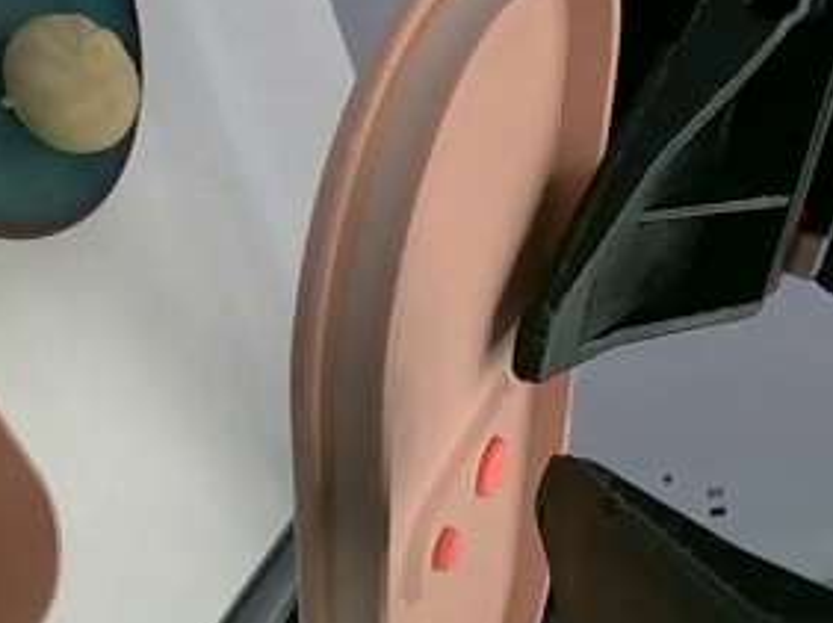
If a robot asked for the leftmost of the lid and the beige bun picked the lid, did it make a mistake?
Yes

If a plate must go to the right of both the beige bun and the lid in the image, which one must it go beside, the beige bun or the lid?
The lid

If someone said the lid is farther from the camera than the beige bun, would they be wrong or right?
Wrong

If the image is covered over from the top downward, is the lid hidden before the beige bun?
No

